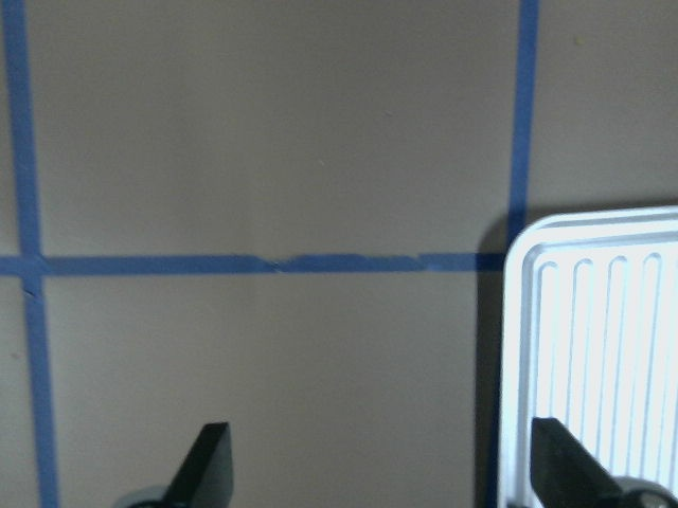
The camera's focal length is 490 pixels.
Input: In a straight line, how far is the silvery tray at pixel <593, 350> from the fingertips?
Output: Roughly 17.7 cm
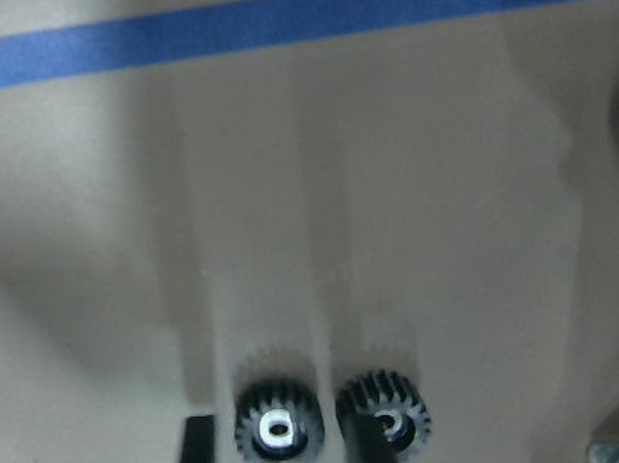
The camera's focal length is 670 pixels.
Input: In a straight line, how far is the small black toothed bearing gear at pixel <278, 421> from the fingertips?
Output: Roughly 0.9 cm
